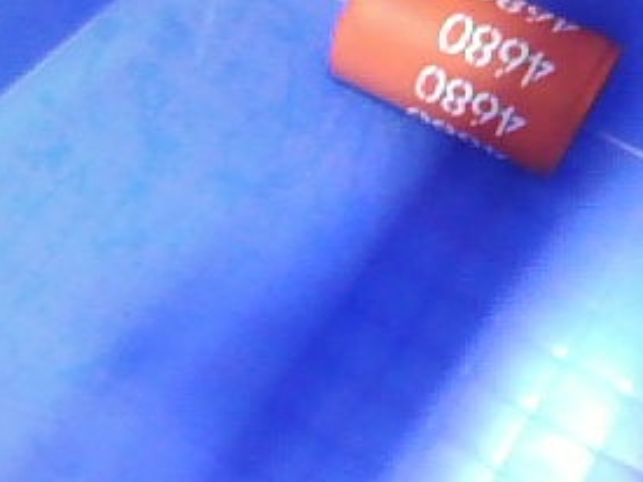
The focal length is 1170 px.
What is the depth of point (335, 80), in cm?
36.7
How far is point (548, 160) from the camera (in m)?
0.333
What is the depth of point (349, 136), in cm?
37.4
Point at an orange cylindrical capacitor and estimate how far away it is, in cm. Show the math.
Location: (475, 54)
Edges: (348, 0), (587, 112)
Size in the image = √((587 − 348)² + (112 − 0)²) = 264 px
Real size ≈ 7.5 cm
Distance = focal length × real size / size in the image = 1170 × 7.5 / 264 = 33.2 cm
